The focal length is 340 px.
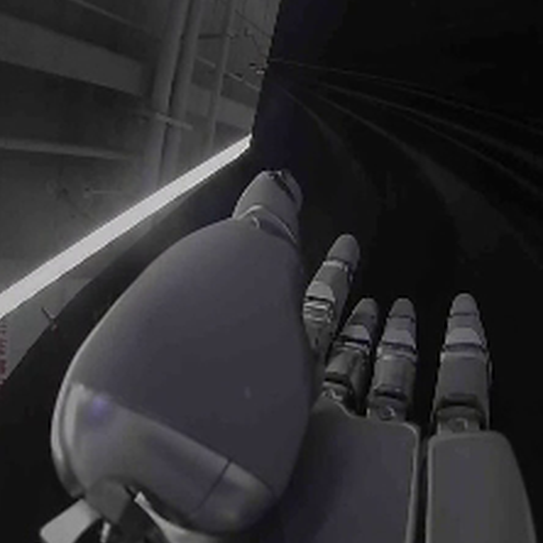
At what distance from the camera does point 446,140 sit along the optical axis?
95.3 cm

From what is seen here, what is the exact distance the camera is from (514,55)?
825 millimetres

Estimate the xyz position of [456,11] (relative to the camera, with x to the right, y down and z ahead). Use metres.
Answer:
(0.665, -0.689, 0.919)

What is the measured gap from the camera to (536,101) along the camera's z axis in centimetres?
80.7

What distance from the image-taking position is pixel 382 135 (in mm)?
1077

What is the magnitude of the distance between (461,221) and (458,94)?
38.9cm

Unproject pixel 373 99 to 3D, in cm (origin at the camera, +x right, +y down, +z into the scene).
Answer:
(38.0, -49.2, 112.7)

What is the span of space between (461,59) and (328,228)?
2.171 feet

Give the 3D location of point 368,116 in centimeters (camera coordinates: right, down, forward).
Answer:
(35.4, -43.6, 112.4)

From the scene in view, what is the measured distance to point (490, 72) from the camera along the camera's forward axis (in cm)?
89.1

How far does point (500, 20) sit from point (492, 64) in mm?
125

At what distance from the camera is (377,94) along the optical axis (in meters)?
1.12

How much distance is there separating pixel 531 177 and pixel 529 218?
0.11 metres

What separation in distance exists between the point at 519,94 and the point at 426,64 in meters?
0.34

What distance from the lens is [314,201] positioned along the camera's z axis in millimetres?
1150

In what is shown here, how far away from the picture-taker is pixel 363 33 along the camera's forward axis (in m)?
1.17

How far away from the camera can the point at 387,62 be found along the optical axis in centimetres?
111.8
